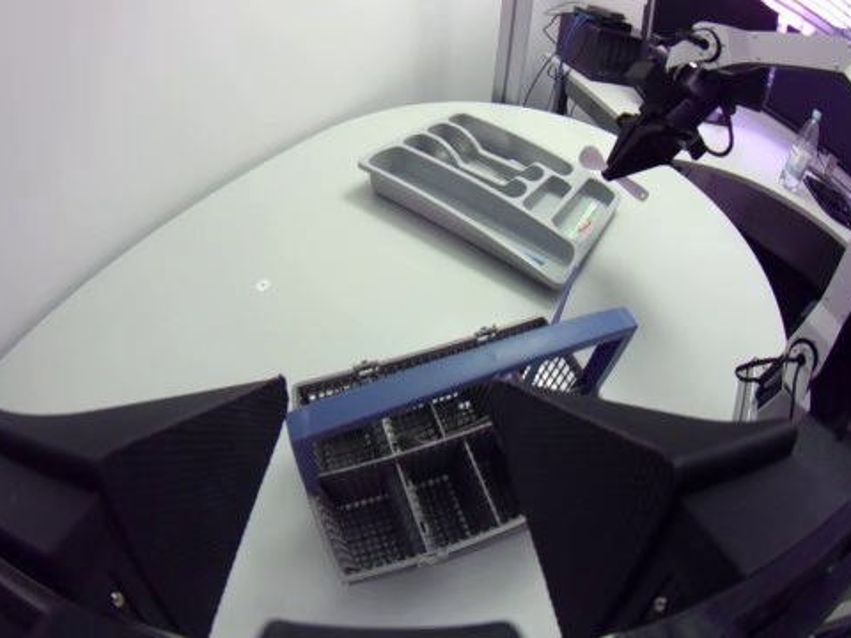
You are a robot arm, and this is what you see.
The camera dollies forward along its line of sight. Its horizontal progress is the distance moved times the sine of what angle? 37 deg
